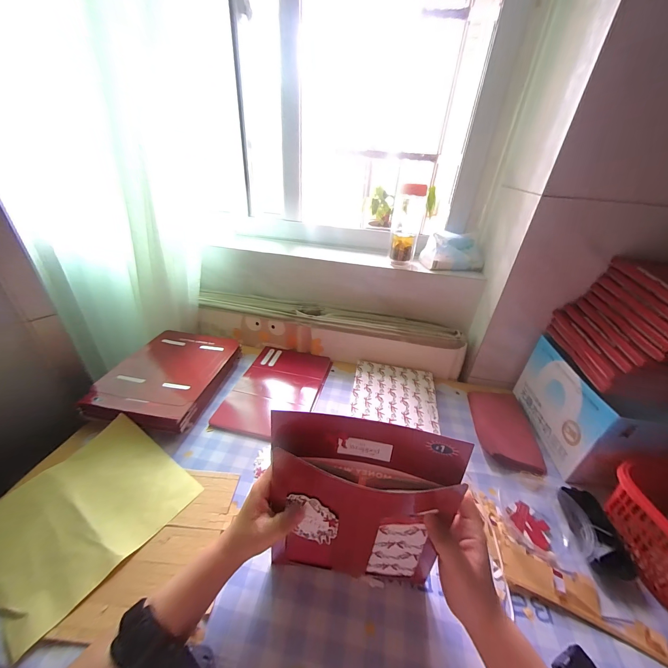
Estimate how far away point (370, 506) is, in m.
0.291
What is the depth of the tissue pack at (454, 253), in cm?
71.6
